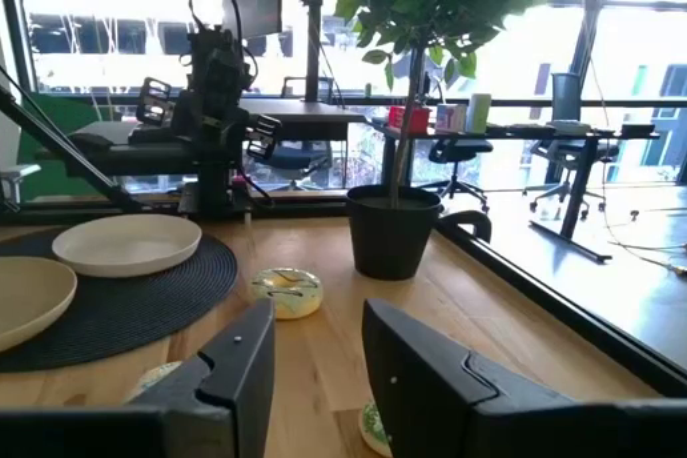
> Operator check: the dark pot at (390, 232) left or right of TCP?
Right.
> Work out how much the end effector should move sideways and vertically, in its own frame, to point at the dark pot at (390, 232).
5 in to the right, 4 in down.
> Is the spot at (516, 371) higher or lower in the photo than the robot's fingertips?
Lower.
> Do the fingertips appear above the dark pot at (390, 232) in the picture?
No.
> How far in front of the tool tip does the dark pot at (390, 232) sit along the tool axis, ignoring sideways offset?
Approx. 15 in.
